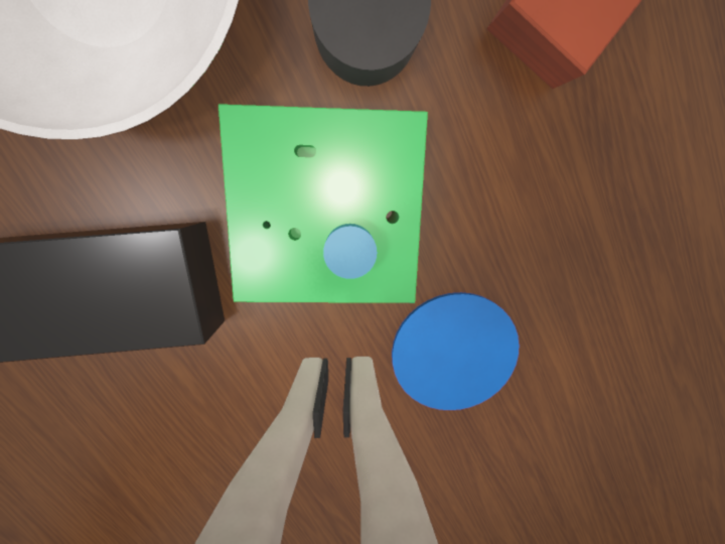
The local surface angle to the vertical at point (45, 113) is 42 degrees.
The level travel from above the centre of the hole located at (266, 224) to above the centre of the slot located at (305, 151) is 4.2 centimetres.
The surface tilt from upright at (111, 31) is 90 degrees.
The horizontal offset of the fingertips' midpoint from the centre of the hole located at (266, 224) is 6.2 centimetres.
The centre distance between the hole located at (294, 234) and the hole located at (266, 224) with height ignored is 1.5 centimetres.
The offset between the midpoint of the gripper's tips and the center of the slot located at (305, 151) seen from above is 8.7 centimetres.
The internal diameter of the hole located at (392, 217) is 0.7 centimetres.
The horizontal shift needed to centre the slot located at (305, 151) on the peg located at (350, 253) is 5.3 centimetres.
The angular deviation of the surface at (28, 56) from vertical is 56 degrees.
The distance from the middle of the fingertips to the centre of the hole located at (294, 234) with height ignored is 5.0 centimetres.
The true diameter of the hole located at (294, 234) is 0.7 centimetres.
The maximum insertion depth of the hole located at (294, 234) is 0.9 centimetres.
